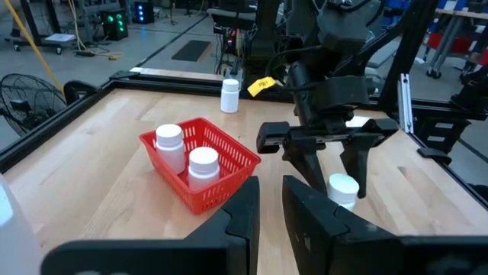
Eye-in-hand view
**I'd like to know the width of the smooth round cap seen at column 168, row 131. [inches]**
Roughly 1.4 in.

